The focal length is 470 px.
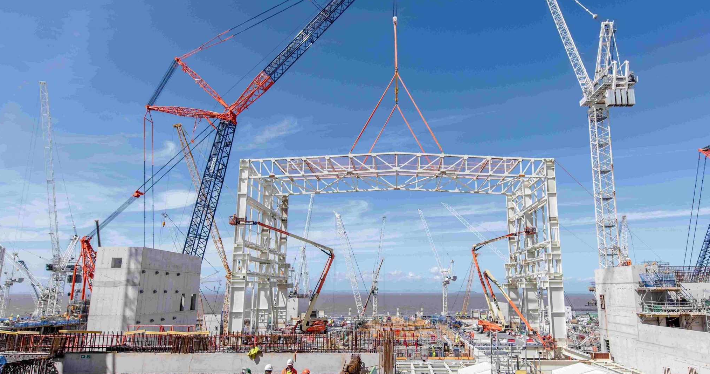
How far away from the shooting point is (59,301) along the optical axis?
2810 inches

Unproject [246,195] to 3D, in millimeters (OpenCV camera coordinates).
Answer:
(-8083, 605, 36228)

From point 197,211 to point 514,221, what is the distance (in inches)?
1349

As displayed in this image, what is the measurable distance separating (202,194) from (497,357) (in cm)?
4092

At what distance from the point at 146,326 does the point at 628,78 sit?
49625mm

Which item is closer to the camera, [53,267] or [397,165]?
[397,165]

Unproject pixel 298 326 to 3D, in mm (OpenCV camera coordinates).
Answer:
(-4477, 11310, 39280)

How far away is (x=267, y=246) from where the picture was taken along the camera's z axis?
3835 centimetres

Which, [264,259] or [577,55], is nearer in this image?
[264,259]

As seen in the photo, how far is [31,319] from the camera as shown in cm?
4856

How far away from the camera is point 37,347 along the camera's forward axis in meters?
26.2

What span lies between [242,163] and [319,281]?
483 inches

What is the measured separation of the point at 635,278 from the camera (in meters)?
31.9

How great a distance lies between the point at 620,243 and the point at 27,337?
5222 centimetres

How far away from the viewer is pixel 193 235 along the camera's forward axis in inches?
2140

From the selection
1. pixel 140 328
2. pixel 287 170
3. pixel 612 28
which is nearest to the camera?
pixel 140 328

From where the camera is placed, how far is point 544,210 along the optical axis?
35582mm

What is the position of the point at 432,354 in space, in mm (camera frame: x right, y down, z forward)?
(5998, 12849, 36406)

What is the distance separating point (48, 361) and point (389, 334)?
675 inches

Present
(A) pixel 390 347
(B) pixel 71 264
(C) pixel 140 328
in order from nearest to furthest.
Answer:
(A) pixel 390 347 → (C) pixel 140 328 → (B) pixel 71 264

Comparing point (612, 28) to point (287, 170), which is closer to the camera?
point (287, 170)

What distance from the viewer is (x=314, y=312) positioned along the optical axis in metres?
65.9

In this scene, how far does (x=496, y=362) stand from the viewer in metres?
21.1
